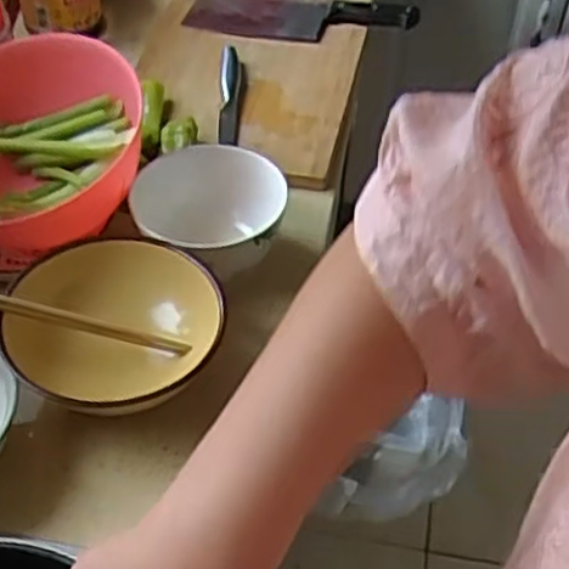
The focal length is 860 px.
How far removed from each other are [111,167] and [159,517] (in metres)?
0.468

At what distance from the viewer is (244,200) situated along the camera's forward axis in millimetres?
782

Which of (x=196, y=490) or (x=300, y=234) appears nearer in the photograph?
(x=196, y=490)

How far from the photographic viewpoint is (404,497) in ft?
2.486

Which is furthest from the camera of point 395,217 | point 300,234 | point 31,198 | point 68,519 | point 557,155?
point 300,234

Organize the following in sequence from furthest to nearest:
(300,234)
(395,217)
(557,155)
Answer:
(300,234), (395,217), (557,155)

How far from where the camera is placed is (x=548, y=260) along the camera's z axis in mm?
302

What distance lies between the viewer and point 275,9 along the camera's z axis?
1023mm

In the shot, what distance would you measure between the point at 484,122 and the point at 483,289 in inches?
2.36

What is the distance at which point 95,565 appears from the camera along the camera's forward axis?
1.134 ft

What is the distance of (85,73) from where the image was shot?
76.6 centimetres

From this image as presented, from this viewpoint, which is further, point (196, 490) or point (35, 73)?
point (35, 73)

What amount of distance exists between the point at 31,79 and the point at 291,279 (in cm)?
29.3

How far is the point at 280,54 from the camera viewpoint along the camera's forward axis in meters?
0.971

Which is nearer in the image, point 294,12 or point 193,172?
point 193,172

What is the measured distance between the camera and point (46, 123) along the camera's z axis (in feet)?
2.527

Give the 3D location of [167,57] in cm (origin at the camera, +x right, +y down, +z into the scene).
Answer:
(-12.5, -23.6, 92.9)

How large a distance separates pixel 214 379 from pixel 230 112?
33.1 cm

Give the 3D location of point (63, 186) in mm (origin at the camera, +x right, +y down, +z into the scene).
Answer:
(-198, -87, 769)

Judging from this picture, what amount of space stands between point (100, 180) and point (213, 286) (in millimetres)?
149

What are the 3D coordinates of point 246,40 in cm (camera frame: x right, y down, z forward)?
(-4.4, -25.9, 96.0)

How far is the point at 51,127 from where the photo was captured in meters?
0.770

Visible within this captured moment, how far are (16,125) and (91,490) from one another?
1.123 ft
